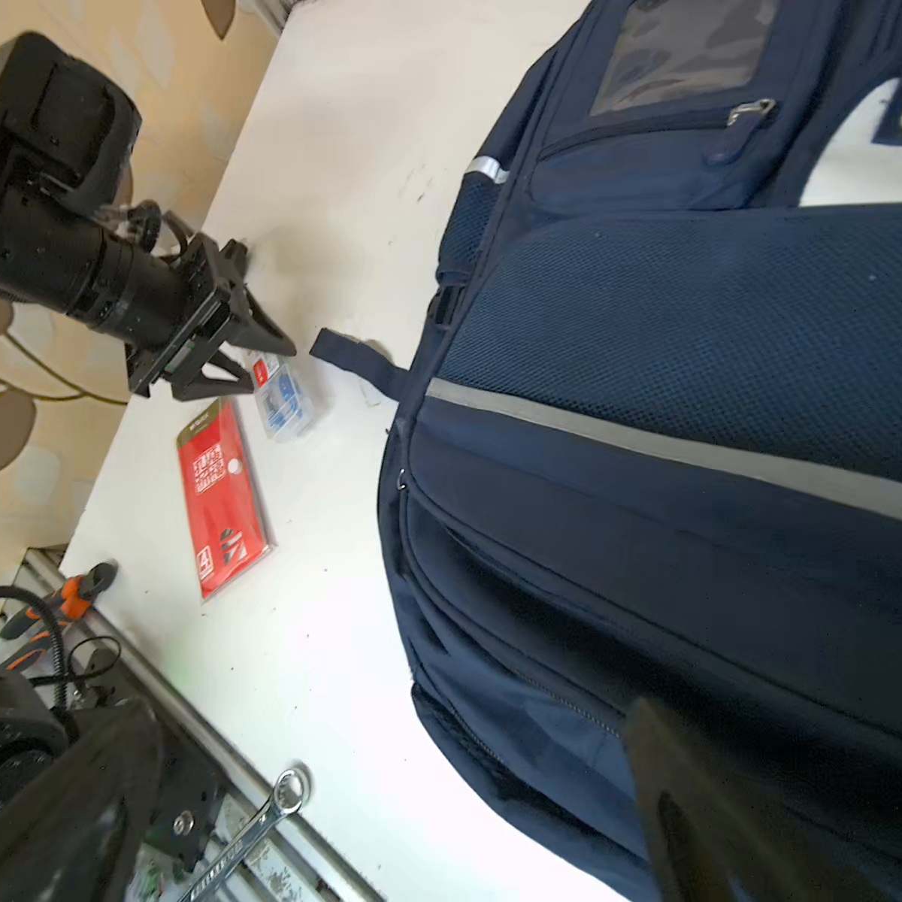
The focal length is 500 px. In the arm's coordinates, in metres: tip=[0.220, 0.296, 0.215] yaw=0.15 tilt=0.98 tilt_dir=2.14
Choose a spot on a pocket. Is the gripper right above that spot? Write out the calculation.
Pocket: at (678, 107)
Where the gripper would land: (543, 695)
Error right in the image ≈ 0.091 m
Error up in the image ≈ 0.239 m
Image right, in the arm's axes = (cos(yaw), sin(yaw)) = (cos(0.15), sin(0.15)) = (0.989, 0.149)
Image up, in the arm's axes = (-sin(yaw), cos(yaw)) = (-0.149, 0.989)
Move = error right × image right + error up × image up = 0.091 × (0.989, 0.149) + 0.239 × (-0.149, 0.989) = (0.054, 0.250) m
New position = tip + move = (0.220, 0.296) + (0.054, 0.250) = (0.274, 0.546) m
Length of the move = √(0.054² + 0.250²) = 0.256 m
Lined up (within 0.02 m)? 0.256 ≥ 0.02, so no
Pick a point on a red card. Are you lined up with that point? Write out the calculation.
Red card: at (227, 531)
Where the gripper would land: (543, 695)
Error right in the image ≈ -0.277 m
Error up in the image ≈ 0.108 m
Image right, in the arm's axes = (cos(yaw), sin(yaw)) = (cos(0.15), sin(0.15)) = (0.989, 0.149)
Image up, in the arm's axes = (-sin(yaw), cos(yaw)) = (-0.149, 0.989)
Move = error right × image right + error up × image up = -0.277 × (0.989, 0.149) + 0.108 × (-0.149, 0.989) = (-0.290, 0.066) m
New position = tip + move = (0.220, 0.296) + (-0.290, 0.066) = (-0.070, 0.362) m
Length of the move = √((-0.290)² + 0.066²) = 0.297 m
Lined up (within 0.02 m)? 0.297 ≥ 0.02, so no
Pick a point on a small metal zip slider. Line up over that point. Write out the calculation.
Small metal zip slider: at (748, 114)
Where the gripper would land: (543, 695)
Error right in the image ≈ 0.112 m
Error up in the image ≈ 0.211 m
Image right, in the arm's axes = (cos(yaw), sin(yaw)) = (cos(0.15), sin(0.15)) = (0.989, 0.149)
Image up, in the arm's axes = (-sin(yaw), cos(yaw)) = (-0.149, 0.989)
Move = error right × image right + error up × image up = 0.112 × (0.989, 0.149) + 0.211 × (-0.149, 0.989) = (0.079, 0.225) m
New position = tip + move = (0.220, 0.296) + (0.079, 0.225) = (0.299, 0.521) m
Length of the move = √(0.079² + 0.225²) = 0.238 m
Lined up already (within 0.02 m)? 0.238 ≥ 0.02, so no
